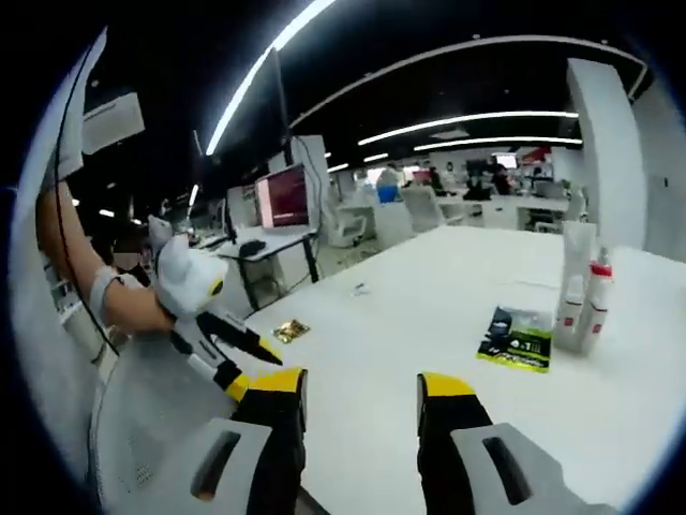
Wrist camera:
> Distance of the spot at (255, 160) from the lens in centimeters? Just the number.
71.9
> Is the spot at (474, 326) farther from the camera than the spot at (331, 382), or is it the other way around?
spot at (474, 326)
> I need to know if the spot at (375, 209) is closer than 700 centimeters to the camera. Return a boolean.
True
